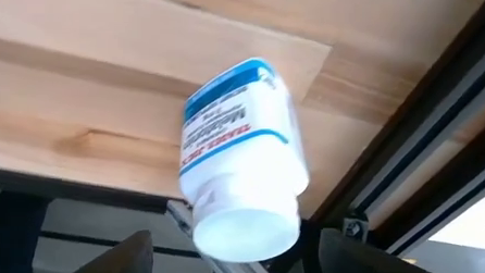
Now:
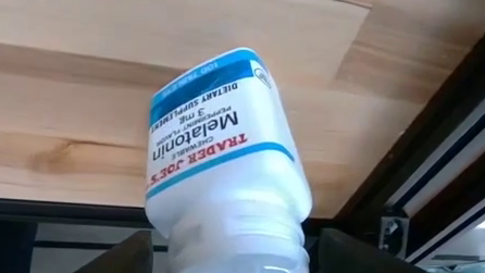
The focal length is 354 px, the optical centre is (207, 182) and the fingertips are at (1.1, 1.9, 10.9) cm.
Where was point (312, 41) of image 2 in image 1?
[288, 67]
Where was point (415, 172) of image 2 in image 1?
[372, 181]
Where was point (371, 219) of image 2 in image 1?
[338, 220]
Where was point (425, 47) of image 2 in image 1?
[379, 79]
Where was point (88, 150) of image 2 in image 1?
[104, 139]
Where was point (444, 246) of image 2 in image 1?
[404, 253]
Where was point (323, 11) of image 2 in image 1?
[294, 44]
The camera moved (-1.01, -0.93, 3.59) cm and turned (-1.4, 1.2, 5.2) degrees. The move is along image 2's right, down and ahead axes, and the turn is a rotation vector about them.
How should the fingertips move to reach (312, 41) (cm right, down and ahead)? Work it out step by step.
Match in image 1: (288, 67)
Lens distortion: small
Corrected for the turn = (288, 67) rotated by (1.4, -1.2, -5.2) degrees = (270, 51)
Disparity in x = 270 - 312 = -42 px
Pixels from centre = 270 - 207 = 63 px
Depth = (focal length × move right - pixels from centre × move ahead) / disparity = (354 × (-1.01) - 63 × 3.59) / (-42) = (-357.54 - 226.17) / (-42) = -583.71 / (-42) = 13.9 cm
Right of the camera = (x - centre x) × depth / focal length = (312 - 207) × 13.9 / 354 = 4.1 cm
Down from the camera = (y - centre y) × depth / focal length = (41 - 182) × 13.9 / 354 = -5.5 cm
Offset = (right, down, depth) - fingertips = (4.1, -5.5, 13.9) - (1.1, 1.9, 10.9) = (3.0, -7.4, 3.0) cm
If I closed now, would that point be between the fingertips? no
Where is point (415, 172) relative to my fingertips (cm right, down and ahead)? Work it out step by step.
Match in image 1: (372, 181)
Lens distortion: small
Corrected for the turn = (372, 181) rotated by (1.4, -1.2, -5.2) degrees = (362, 158)
Disparity in x = 362 - 415 = -53 px
Pixels from centre = 362 - 207 = 155 px
Depth = (focal length × move right - pixels from centre × move ahead) / disparity = (354 × (-1.01) - 155 × 3.59) / (-53) = (-357.54 - 556.45) / (-53) = -913.99 / (-53) = 17.2 cm
Right of the camera = (x - centre x) × depth / focal length = (415 - 207) × 17.2 / 354 = 10.1 cm
Down from the camera = (y - centre y) × depth / focal length = (172 - 182) × 17.2 / 354 = -0.5 cm
Offset = (right, down, depth) - fingertips = (10.1, -0.5, 17.2) - (1.1, 1.9, 10.9) = (9.0, -2.4, 6.3) cm
If I closed now, would that point be between the fingertips? no
